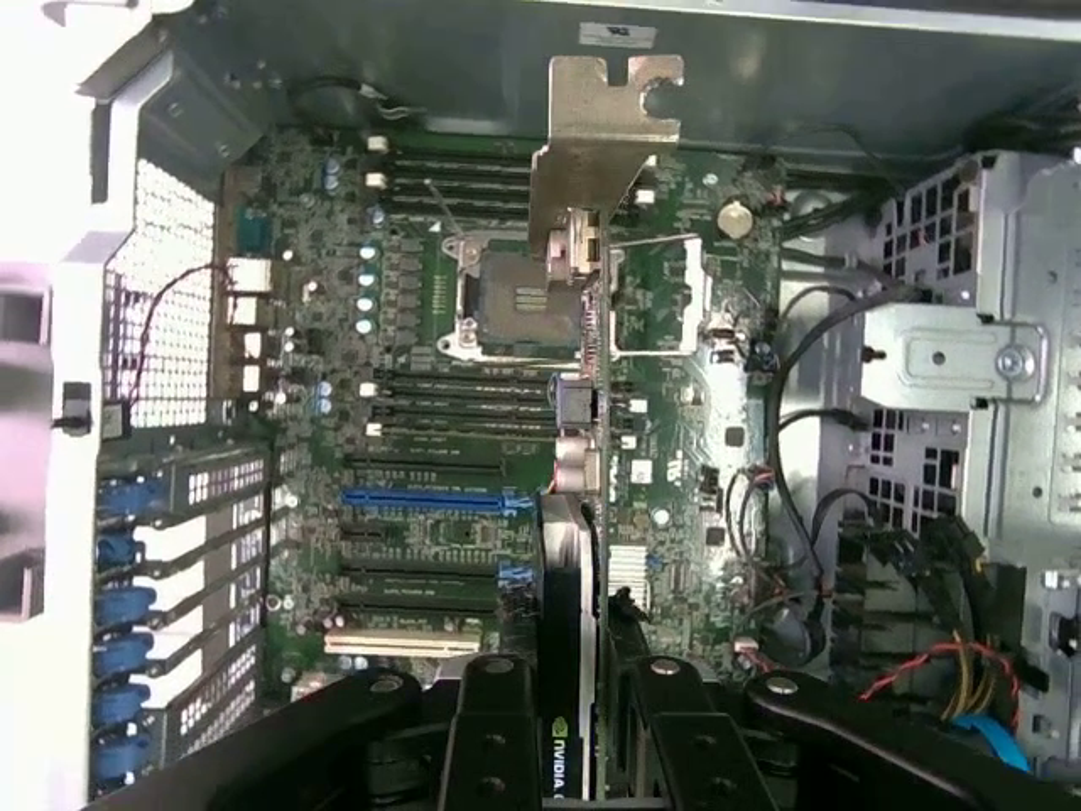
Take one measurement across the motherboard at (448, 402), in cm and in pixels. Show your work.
Real span ≈ 28.8 cm
Opposite edges: (259, 415), (763, 383)
Span in the image = sqrt((763 - 259)^2 + (415 - 383)^2) = 505 px
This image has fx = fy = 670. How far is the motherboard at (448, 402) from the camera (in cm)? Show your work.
Distance = focal length * real span / span in the image = 670 * 28.8 / 505 = 38.2 cm
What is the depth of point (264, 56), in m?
0.292
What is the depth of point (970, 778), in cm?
7.7
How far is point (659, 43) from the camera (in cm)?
26.5
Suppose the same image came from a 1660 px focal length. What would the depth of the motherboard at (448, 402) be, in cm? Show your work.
Distance = focal length * real span / span in the image = 1660 * 28.8 / 505 = 94.7 cm
